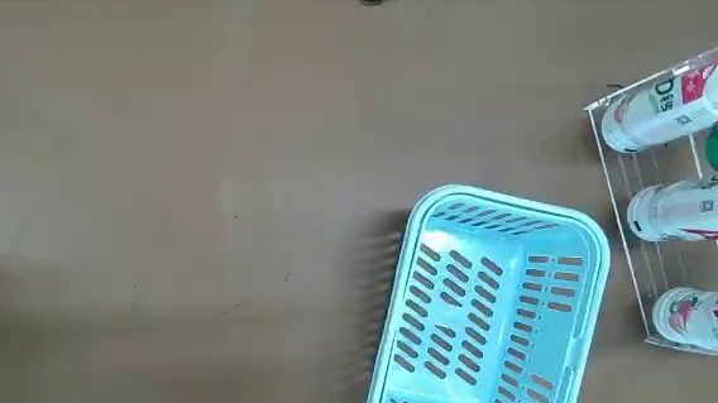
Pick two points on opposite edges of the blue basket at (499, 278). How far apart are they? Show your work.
Physical size ≈ 19.7 cm
Edges: (388, 311), (587, 356)
Apparent size = √((587 − 388)² + (356 − 311)²) = 204 px
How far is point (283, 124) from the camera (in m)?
0.606
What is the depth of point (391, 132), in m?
0.608
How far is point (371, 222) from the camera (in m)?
0.614
